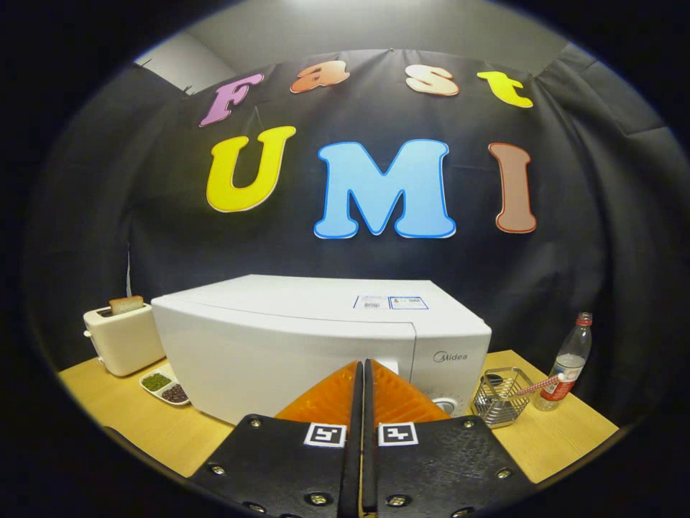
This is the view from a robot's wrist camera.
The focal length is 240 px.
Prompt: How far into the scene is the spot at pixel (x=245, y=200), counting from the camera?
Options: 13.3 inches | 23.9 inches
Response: 23.9 inches

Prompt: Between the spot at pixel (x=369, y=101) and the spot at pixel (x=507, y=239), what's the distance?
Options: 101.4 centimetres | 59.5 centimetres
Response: 59.5 centimetres

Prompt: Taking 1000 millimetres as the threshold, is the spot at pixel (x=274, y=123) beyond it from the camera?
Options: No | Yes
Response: No

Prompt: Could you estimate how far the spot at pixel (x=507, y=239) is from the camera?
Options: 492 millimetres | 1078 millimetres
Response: 492 millimetres

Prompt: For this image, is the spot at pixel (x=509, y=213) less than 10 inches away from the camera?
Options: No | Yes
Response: No

